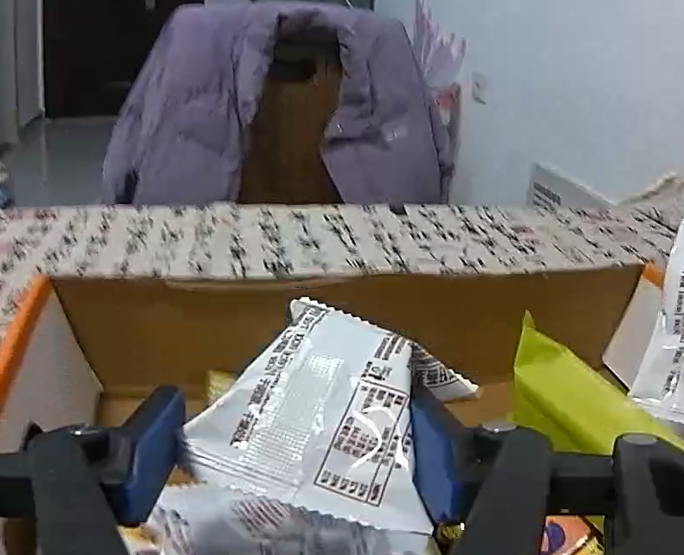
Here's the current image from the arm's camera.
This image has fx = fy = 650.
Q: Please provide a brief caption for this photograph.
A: Robot gripper handling packets in a cardboard box
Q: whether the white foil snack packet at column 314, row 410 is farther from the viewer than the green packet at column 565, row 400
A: Nope.
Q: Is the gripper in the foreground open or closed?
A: Open, around a white packet
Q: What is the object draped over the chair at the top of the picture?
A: It is a purple padded jacket.
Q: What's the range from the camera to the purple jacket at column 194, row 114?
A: 105.2 centimetres.
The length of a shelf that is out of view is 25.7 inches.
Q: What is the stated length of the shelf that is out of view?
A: 25.7 inches
